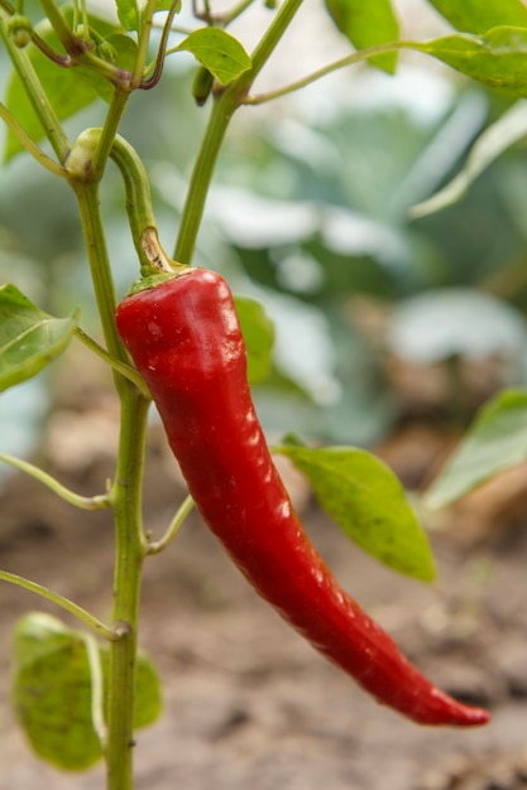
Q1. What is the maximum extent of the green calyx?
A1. 0.6 inches

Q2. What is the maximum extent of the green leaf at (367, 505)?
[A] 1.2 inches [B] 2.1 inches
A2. B

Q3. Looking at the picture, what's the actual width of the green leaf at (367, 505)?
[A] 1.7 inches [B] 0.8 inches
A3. B

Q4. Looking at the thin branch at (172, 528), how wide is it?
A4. 0.1 inches

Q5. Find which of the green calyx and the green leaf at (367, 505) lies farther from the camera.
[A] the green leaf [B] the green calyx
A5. A

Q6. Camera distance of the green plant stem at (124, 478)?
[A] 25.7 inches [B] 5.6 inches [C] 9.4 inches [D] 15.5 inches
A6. D

